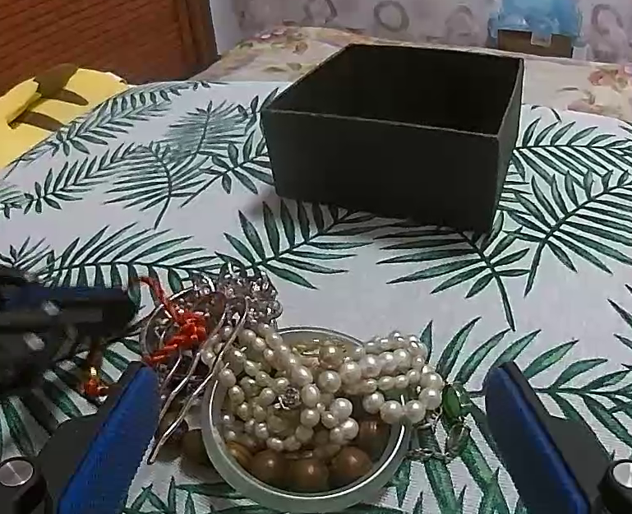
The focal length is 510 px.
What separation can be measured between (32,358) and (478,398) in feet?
0.521

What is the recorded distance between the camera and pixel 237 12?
2.226 m

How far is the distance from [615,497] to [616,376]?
127mm

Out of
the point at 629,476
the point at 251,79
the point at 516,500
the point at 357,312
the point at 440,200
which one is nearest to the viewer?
the point at 629,476

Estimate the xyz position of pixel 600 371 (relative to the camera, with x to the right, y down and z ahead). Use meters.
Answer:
(0.113, 0.047, 0.177)

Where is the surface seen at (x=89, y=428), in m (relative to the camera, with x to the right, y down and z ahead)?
(-0.042, 0.032, 0.083)

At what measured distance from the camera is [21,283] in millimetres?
191

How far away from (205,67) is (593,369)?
149.3 cm

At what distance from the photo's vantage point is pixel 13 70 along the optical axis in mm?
836

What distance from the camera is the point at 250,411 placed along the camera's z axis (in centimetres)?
16.0

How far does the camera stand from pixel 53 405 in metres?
0.192

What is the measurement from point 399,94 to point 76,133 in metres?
0.298

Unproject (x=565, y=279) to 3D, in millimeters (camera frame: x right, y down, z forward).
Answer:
(118, 11, 219)

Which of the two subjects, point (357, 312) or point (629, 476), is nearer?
point (629, 476)

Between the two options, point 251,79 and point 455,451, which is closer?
point 455,451

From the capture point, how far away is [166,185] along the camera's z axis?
0.328 m

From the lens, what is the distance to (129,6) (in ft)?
3.625

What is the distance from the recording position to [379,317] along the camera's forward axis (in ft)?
0.709

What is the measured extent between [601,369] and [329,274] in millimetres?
131

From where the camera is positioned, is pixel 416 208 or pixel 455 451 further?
pixel 416 208

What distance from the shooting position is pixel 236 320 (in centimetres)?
17.8

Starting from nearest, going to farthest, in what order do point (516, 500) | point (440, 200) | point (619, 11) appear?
1. point (516, 500)
2. point (440, 200)
3. point (619, 11)

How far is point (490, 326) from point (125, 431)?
15.9cm
